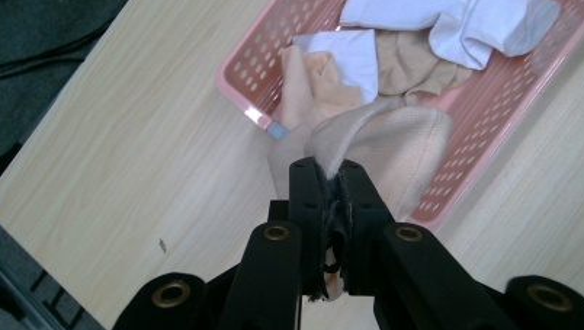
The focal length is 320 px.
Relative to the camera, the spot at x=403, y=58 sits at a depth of 30.0 centimetres.
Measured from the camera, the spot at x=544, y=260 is 28.4 centimetres away.
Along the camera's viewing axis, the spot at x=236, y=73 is 28.0 centimetres out.
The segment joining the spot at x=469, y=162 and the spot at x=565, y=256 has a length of 14.9 centimetres.
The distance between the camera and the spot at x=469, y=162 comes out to 23.8 centimetres.
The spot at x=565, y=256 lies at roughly 28.1 centimetres from the camera.
